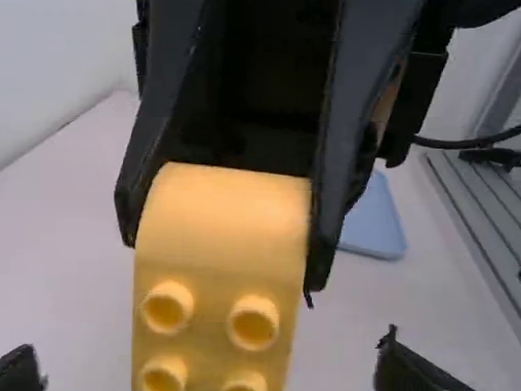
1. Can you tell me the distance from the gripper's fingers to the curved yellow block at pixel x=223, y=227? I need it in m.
0.038 metres.
